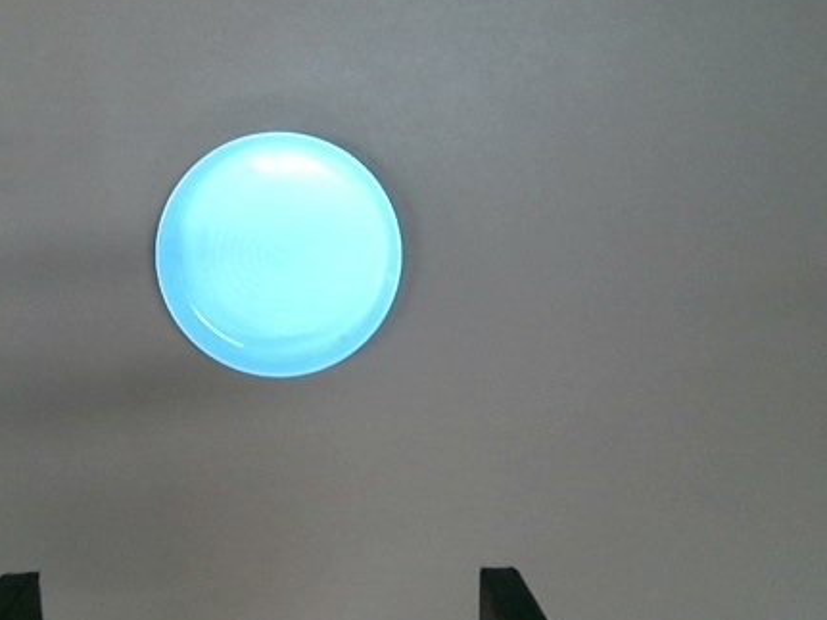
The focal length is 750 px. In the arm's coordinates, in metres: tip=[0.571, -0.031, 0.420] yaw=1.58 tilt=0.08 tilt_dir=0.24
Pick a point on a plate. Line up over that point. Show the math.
Plate: pixel (279, 254)
Spot straight below the gripper: (280, 285)
Offset right in the picture ≈ 0.000 m
Offset up in the picture ≈ 0.024 m
Picture right, in the arm's axes = (cos(yaw), sin(yaw)) = (cos(1.58), sin(1.58)) = (-0.009, 1.000)
Picture up, in the arm's axes = (-sin(yaw), cos(yaw)) = (-1.000, -0.009)
Move = offset right · picture right + offset up · picture up = 0.000 · (-0.009, 1.000) + 0.024 · (-1.000, -0.009) = (-0.024, 0.000) m
Target = tip + move = (0.571, -0.031) + (-0.024, 0.000) = (0.547, -0.031) m
Distance to move = √((-0.024)² + 0.000²) = 0.024 m
Lined up before moving (within 0.02 m)? 0.024 ≥ 0.02, so no
